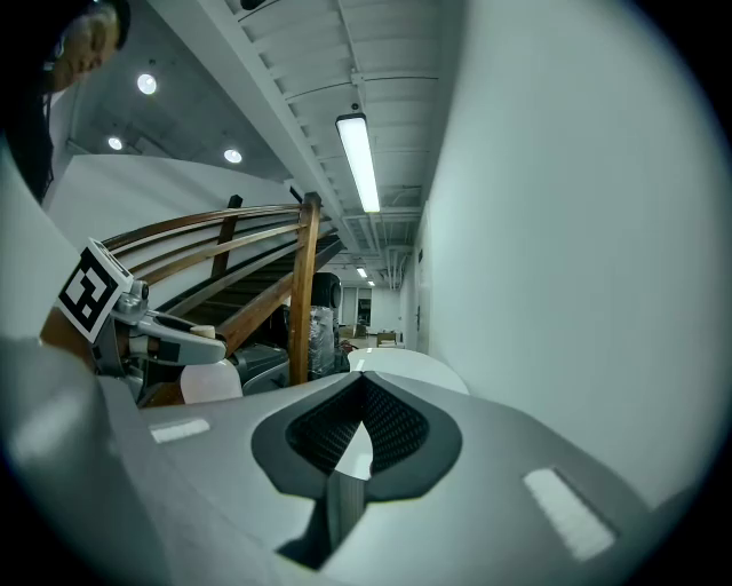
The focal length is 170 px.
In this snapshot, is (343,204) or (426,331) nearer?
(426,331)

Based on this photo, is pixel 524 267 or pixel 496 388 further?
pixel 496 388

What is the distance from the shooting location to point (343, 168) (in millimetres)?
1580

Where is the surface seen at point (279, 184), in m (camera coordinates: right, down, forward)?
(-1.718, -2.095, 2.891)

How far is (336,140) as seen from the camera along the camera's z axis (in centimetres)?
122.1

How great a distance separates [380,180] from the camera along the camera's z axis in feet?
5.720

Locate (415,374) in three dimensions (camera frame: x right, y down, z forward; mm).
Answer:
(242, 414, 780)

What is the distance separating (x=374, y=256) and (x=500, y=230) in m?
3.177

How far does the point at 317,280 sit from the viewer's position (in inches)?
112.19

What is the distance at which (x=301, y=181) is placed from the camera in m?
1.486

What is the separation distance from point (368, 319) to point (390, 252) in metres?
2.180

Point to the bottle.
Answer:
(211,385)

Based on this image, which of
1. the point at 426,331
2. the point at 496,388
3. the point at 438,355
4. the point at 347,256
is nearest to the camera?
the point at 496,388

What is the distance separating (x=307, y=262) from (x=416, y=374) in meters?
1.321

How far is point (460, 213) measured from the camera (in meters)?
0.759

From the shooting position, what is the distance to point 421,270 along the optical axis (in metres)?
2.018

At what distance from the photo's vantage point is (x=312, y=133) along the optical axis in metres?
1.133

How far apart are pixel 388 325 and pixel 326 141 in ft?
13.611
